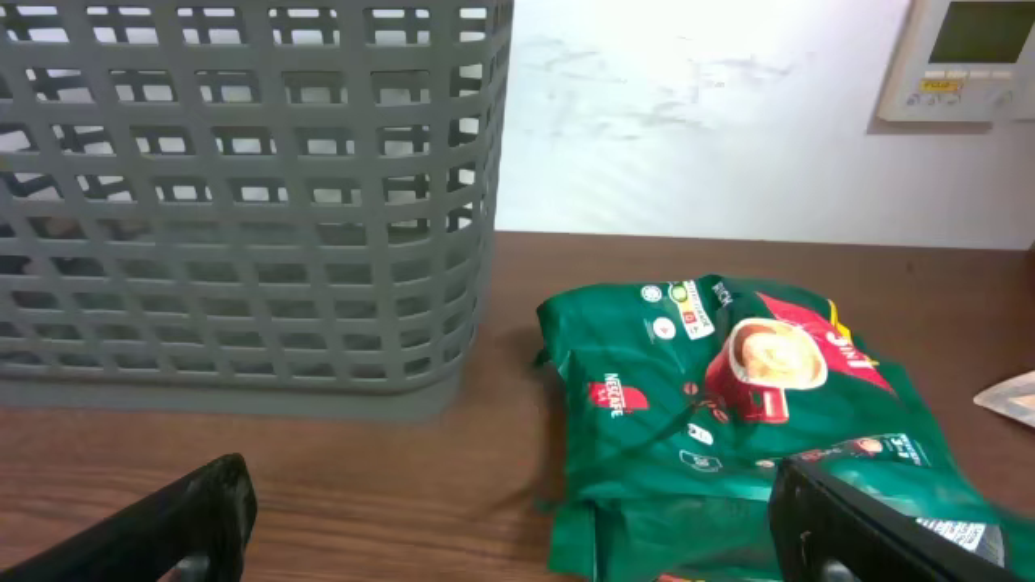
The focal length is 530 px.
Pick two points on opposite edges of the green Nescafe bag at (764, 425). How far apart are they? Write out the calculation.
True span: about 17.3 cm
Edge pixels: (568, 435), (929, 417)
Span in the image = sqrt((929 - 568)^2 + (435 - 417)^2) = 361 px
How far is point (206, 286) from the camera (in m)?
0.274
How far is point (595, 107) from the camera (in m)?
0.552
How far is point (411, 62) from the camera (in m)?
0.211
